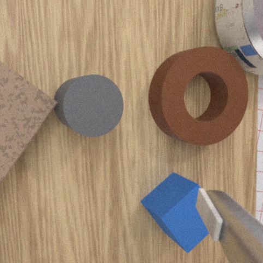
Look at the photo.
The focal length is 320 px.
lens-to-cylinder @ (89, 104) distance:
168 millimeters
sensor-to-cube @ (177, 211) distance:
201 millimeters
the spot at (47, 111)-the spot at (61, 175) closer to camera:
The spot at (47, 111)
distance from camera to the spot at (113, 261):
225 millimeters
